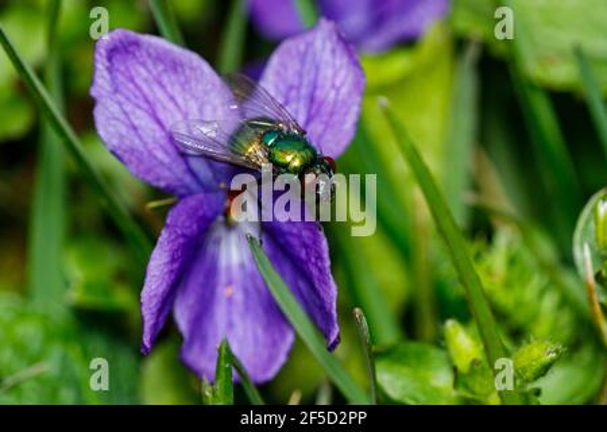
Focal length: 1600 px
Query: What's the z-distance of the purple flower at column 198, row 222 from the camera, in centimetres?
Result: About 9.3 centimetres.
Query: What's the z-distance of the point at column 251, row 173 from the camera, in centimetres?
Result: About 9.3 centimetres.
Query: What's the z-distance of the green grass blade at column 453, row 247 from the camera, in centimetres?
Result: About 9.2 centimetres.
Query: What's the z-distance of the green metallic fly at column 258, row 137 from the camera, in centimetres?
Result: About 9.2 centimetres.
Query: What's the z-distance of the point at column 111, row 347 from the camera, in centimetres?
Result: About 10.9 centimetres.
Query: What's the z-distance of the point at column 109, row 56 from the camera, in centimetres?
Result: About 9.1 centimetres.
